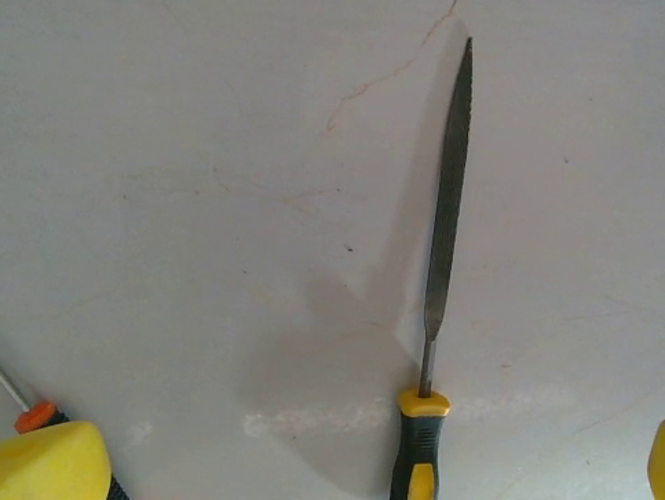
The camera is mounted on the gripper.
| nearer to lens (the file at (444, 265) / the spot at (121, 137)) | spot at (121, 137) |
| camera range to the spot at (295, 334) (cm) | 17 |
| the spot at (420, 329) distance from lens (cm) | 18 |
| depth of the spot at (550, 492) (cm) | 21 |
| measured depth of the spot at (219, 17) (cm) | 15 |
